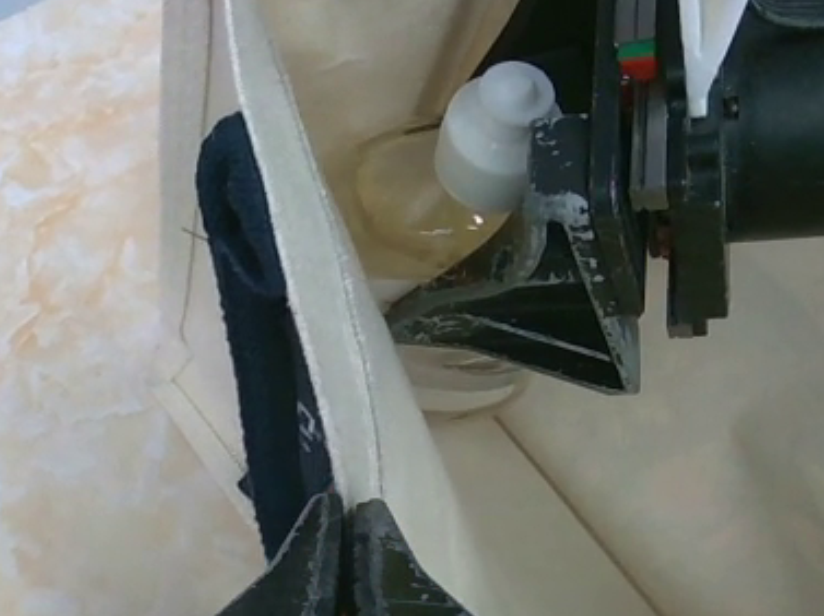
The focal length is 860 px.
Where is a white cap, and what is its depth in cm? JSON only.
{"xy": [481, 143], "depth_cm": 20.9}
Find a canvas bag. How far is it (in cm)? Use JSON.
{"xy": [803, 514], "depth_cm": 32.0}
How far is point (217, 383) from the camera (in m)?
0.39
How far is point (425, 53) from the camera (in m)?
0.22
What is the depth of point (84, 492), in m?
0.38
